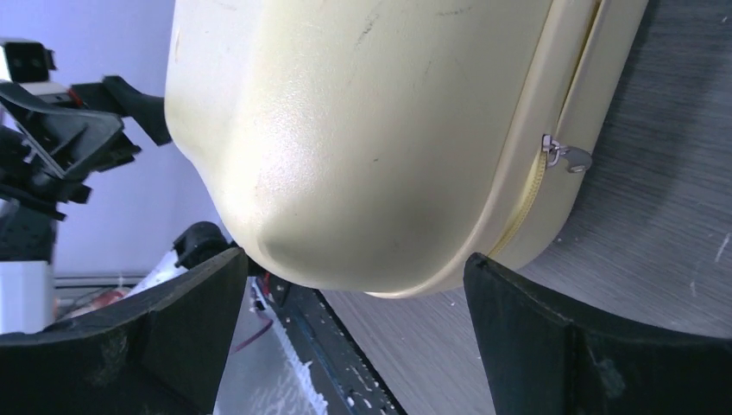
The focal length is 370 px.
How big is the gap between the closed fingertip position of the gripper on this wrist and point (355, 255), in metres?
0.001

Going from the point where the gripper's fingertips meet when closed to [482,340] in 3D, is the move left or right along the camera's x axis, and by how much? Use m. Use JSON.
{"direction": "right", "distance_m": 0.044}

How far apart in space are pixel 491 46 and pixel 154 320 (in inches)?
5.26

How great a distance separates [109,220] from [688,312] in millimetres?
983

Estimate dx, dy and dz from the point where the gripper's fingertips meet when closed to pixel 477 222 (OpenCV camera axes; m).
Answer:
(0.053, -0.014, 0.011)

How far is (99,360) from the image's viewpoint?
0.07m

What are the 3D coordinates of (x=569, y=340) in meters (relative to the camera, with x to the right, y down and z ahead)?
(0.042, 0.026, 0.074)

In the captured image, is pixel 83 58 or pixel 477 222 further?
pixel 83 58

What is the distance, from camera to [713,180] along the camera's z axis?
0.20 metres

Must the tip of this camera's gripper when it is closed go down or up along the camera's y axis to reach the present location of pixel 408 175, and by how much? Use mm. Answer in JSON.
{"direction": "up", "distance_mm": 31}

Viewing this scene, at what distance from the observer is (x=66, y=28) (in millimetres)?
641

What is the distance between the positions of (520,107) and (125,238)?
95.5 cm

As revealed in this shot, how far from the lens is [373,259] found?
153mm

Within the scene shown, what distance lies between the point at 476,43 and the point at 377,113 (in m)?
0.04

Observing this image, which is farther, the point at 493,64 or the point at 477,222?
the point at 477,222

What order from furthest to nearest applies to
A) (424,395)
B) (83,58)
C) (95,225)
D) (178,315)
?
(95,225), (83,58), (424,395), (178,315)

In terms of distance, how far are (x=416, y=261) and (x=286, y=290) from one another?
47.1 cm

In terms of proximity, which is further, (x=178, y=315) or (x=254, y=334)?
(x=254, y=334)

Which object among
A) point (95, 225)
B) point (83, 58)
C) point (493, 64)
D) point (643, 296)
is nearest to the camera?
point (493, 64)

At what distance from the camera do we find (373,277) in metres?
0.16

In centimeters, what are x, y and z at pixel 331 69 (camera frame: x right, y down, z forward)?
(-1.1, -5.0, 13.0)

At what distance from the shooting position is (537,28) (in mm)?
139

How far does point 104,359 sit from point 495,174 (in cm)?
14.1

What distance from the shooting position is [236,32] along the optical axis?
6.59 inches

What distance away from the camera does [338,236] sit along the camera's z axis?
0.472 ft

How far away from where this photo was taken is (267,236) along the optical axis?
14.9 cm

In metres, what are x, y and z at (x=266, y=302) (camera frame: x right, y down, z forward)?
(-0.169, 0.159, 0.660)
